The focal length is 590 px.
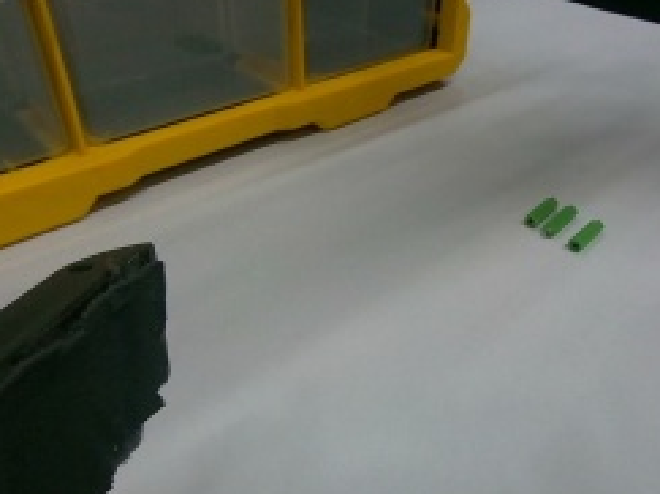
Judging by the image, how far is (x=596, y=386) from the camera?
0.627ft

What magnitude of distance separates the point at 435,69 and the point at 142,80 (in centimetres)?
19.4

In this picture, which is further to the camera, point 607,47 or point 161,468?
point 607,47

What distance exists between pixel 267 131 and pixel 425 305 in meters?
0.147

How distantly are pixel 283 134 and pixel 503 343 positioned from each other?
0.190 meters

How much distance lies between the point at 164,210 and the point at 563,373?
0.186 metres

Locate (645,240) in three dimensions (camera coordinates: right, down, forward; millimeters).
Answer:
(147, -3, 260)

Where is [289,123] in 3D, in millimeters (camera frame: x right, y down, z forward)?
(-21, -68, 327)

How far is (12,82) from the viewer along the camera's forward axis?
24.4 centimetres

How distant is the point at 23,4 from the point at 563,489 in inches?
9.89

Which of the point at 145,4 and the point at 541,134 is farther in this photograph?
the point at 541,134

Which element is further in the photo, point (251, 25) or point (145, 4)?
point (251, 25)

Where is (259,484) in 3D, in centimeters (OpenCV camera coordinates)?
(-1.9, 6.6, 16.6)

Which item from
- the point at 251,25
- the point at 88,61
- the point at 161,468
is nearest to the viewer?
the point at 161,468

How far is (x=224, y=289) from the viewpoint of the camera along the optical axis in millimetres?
234

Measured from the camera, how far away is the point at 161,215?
27.4 centimetres

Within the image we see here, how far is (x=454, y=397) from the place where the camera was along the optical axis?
0.620 ft

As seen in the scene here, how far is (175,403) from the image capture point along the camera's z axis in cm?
19.0

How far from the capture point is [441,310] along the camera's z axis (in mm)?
223

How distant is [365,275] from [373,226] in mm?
35

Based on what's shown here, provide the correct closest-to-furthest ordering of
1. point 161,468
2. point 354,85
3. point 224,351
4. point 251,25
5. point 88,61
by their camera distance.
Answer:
point 161,468 < point 224,351 < point 88,61 < point 251,25 < point 354,85

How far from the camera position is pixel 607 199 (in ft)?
0.944

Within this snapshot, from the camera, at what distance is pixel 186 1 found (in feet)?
0.892
